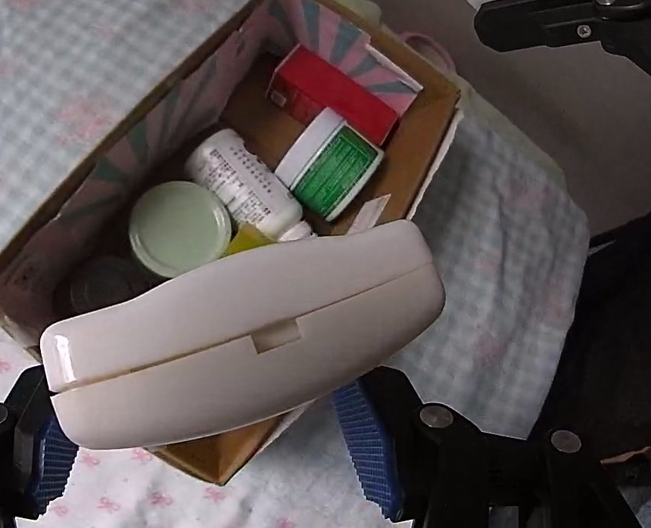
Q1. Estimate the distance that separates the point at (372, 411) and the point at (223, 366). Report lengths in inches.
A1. 1.3in

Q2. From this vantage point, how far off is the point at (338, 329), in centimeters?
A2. 7.7cm

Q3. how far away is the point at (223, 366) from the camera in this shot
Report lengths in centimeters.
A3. 6.9cm

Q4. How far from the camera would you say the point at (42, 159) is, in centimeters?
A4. 30.7cm

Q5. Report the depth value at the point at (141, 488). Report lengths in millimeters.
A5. 292mm

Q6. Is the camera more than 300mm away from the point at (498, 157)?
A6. Yes

